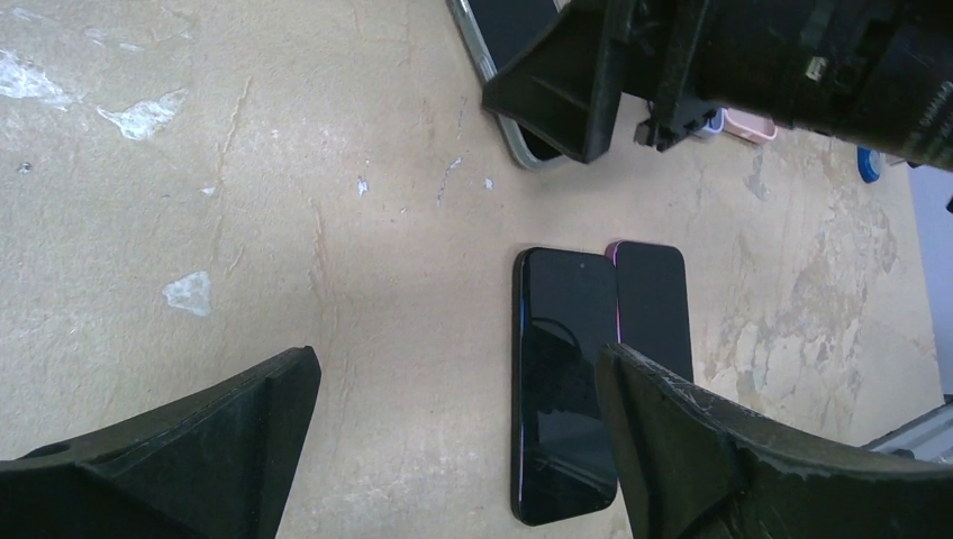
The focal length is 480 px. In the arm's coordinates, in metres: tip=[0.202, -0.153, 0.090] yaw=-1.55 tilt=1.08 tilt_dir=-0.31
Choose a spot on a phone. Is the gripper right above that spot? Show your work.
Phone: at (564, 483)
Where the gripper would land: (369, 353)
Offset right in the image ≈ 0.110 m
Offset up in the image ≈ -0.069 m
Image right, in the arm's axes = (cos(yaw), sin(yaw)) = (cos(-1.55), sin(-1.55)) = (0.021, -1.000)
Image up, in the arm's axes = (-sin(yaw), cos(yaw)) = (1.000, 0.021)
Move = offset right × image right + offset up × image up = 0.110 × (0.021, -1.000) + (-0.069) × (1.000, 0.021) = (-0.067, -0.111) m
Goal = tip + move = (0.202, -0.153) + (-0.067, -0.111) = (0.135, -0.264) m
Distance to move = √((-0.067)² + (-0.111)²) = 0.130 m
Lined up (within 0.02 m)? 0.130 ≥ 0.02, so no
